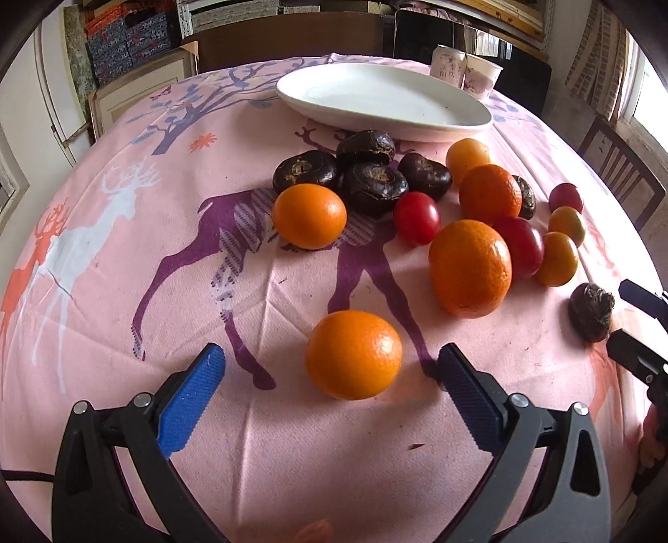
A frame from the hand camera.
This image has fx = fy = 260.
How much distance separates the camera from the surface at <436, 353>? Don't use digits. Eleven centimetres.
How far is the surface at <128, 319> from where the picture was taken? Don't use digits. Twelve centimetres.
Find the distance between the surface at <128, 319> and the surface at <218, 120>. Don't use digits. Twenty-five centimetres.
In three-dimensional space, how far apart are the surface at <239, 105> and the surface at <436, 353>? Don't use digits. Thirty-five centimetres.
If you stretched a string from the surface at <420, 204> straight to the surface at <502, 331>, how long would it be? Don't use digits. Eight centimetres.
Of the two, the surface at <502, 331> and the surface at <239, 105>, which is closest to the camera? The surface at <502, 331>.
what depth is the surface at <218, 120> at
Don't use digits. Twenty-five centimetres.
